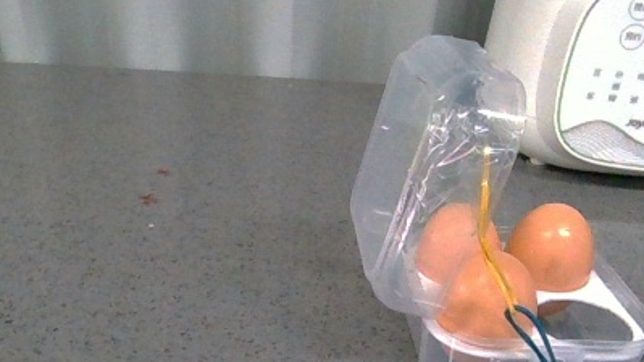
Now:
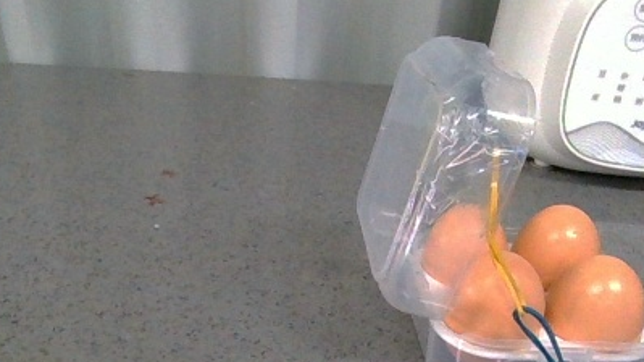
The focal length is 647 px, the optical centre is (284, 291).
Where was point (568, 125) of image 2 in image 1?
[564, 123]
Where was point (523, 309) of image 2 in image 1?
[515, 308]
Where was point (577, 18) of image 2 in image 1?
[572, 17]
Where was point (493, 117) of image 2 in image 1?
[483, 115]
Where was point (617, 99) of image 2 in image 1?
[612, 97]
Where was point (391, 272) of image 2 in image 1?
[383, 271]
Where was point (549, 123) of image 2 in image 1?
[544, 122]
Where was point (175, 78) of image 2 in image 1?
[169, 77]
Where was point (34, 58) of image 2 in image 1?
[29, 57]
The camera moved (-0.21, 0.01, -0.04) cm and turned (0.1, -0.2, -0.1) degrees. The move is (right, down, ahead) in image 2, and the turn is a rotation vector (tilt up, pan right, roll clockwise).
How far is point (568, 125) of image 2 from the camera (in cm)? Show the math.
Match in image 1: (564, 123)
Lens distortion: small
Corrected for the turn = (564, 123) rotated by (-0.1, 0.2, 0.1) degrees = (567, 124)
Shift in x = 567 - 568 = -1 px, too small to triangulate
Depth by eye ≈ 46.9 cm
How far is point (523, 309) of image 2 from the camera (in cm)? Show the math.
Match in image 1: (515, 308)
Lens distortion: small
Corrected for the turn = (515, 308) rotated by (-0.1, 0.2, 0.1) degrees = (518, 310)
Shift in x = 518 - 523 = -5 px, too small to triangulate
Depth by eye ≈ 25.2 cm
